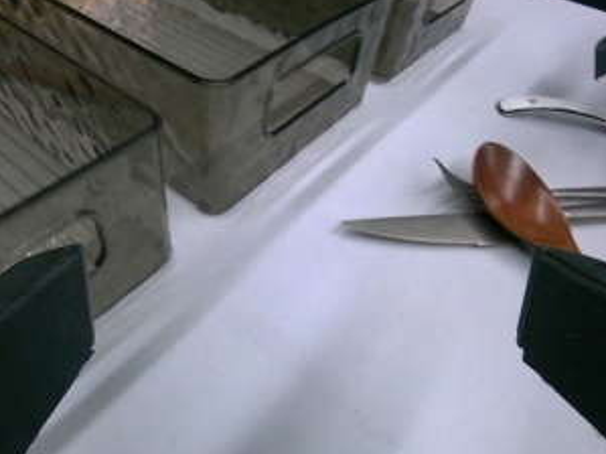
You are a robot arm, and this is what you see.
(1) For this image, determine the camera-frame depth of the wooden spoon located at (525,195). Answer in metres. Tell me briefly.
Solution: Somewhere near 0.238 meters.
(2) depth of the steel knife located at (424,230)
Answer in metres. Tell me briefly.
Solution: Looks like 0.230 meters.
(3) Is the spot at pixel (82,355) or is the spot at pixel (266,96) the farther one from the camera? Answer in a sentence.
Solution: It would be the spot at pixel (266,96).
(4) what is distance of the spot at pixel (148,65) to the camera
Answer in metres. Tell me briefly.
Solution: 0.175 meters from the camera.
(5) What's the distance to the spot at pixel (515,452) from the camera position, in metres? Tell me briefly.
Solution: Somewhere near 0.172 meters.
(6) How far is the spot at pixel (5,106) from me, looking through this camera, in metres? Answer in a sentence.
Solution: The camera is 0.234 meters from the spot at pixel (5,106).
